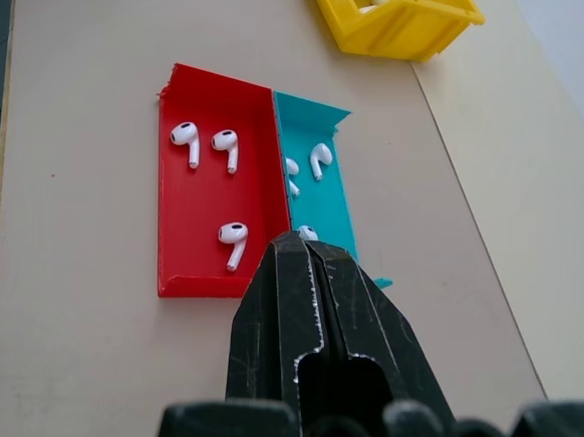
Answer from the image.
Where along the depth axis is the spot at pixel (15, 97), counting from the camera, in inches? 9 in
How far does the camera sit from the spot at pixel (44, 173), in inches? 9 in
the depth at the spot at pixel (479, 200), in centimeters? 42 cm
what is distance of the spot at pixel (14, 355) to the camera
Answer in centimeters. 17 cm
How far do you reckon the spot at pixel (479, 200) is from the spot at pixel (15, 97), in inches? 16 in
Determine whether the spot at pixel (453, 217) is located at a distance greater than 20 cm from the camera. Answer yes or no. yes
